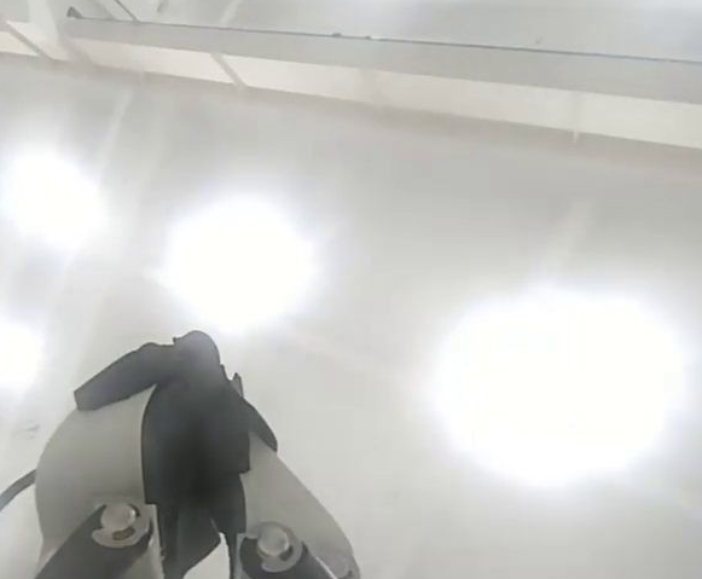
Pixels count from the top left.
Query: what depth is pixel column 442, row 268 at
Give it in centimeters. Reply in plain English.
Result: From the viewpoint of this photo, pixel column 442, row 268 is 393cm away.
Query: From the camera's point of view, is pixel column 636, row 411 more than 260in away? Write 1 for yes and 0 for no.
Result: 0
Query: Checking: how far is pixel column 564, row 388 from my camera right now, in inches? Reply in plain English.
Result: In camera coordinates, pixel column 564, row 388 has a depth of 149in.
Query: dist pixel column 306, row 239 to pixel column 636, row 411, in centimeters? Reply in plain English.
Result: Going straight from pixel column 306, row 239 to pixel column 636, row 411 covers 237cm.
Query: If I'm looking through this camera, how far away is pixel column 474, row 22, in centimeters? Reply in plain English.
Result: Seen from the camera, pixel column 474, row 22 lies at a depth of 418cm.
